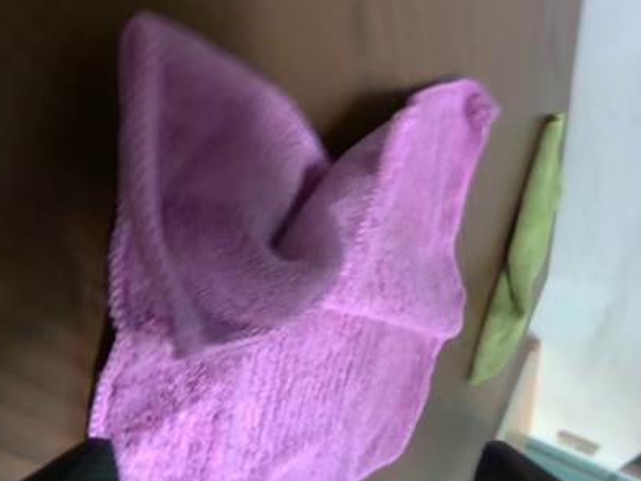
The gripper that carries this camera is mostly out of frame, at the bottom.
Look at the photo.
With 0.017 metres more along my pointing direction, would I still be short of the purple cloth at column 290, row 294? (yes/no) Yes.
